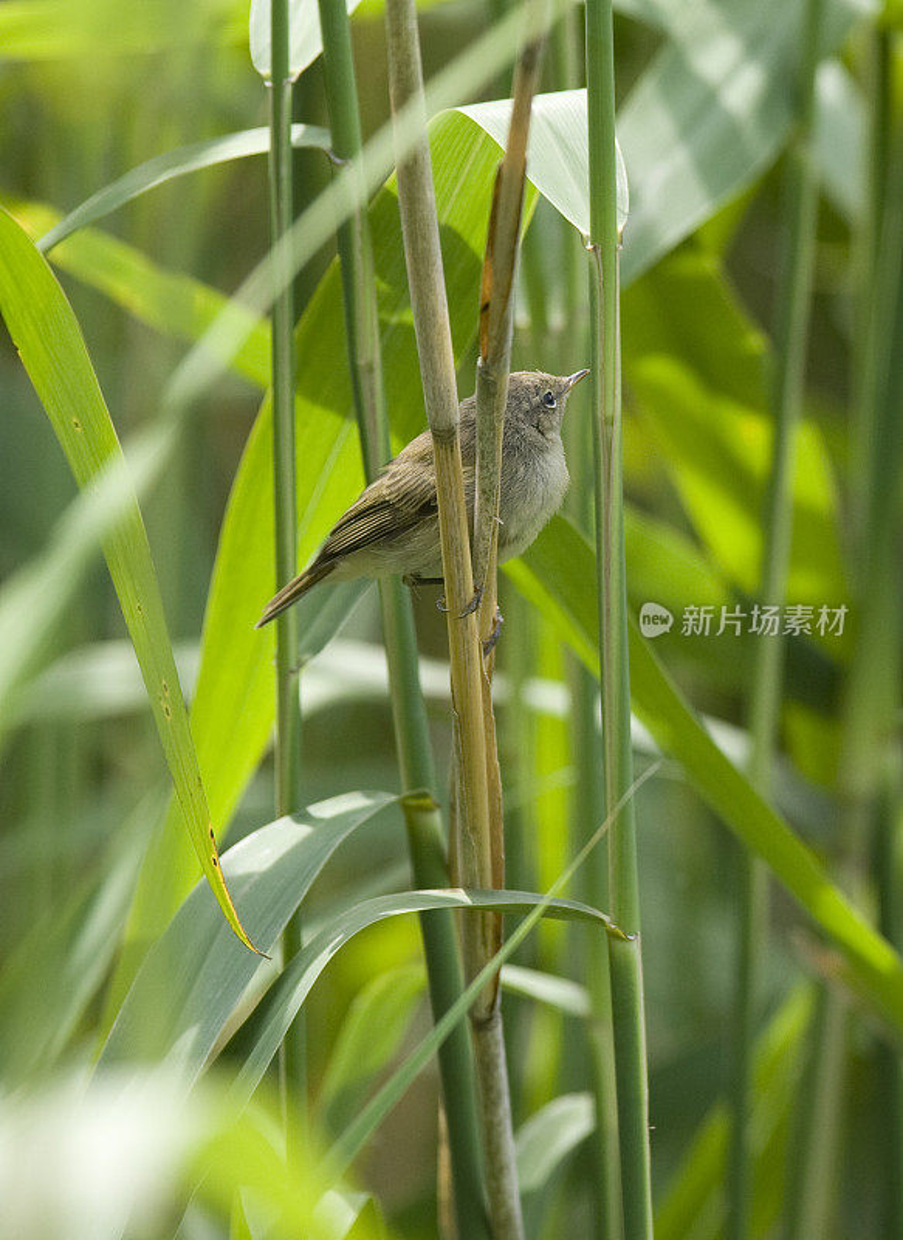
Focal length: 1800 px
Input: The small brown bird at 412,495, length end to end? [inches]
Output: 5.0
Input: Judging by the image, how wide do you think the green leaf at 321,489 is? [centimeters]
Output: 3.5
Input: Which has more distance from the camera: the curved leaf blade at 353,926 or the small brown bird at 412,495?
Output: small brown bird
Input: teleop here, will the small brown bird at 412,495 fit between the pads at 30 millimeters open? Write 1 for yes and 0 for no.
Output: 0
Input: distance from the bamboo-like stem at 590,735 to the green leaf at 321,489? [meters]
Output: 0.120
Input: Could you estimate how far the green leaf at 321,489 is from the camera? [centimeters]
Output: 57.3
